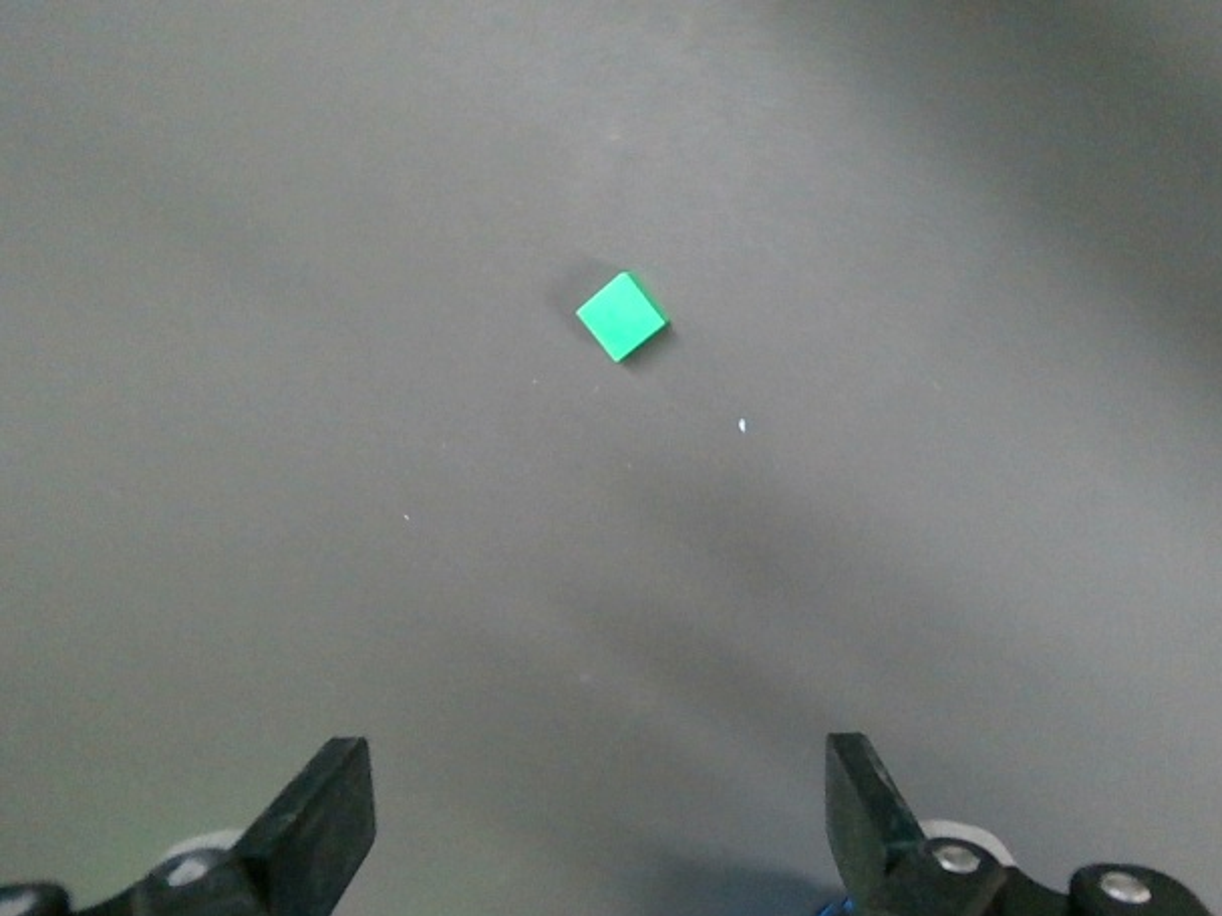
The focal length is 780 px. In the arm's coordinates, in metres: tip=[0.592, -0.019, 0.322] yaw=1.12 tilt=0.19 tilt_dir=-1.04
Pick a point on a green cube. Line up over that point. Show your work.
Green cube: at (619, 313)
Where the gripper would land: (691, 462)
Offset right in the image ≈ -0.039 m
Offset up in the image ≈ 0.091 m
Image right, in the arm's axes = (cos(yaw), sin(yaw)) = (cos(1.12), sin(1.12)) = (0.436, 0.900)
Image up, in the arm's axes = (-sin(yaw), cos(yaw)) = (-0.900, 0.436)
Move = offset right × image right + offset up × image up = -0.039 × (0.436, 0.900) + 0.091 × (-0.900, 0.436) = (-0.099, 0.005) m
New position = tip + move = (0.592, -0.019) + (-0.099, 0.005) = (0.493, -0.014) m
Distance to move = √((-0.099)² + 0.005²) = 0.099 m
Already lined up (within 0.02 m)? 0.099 ≥ 0.02, so no
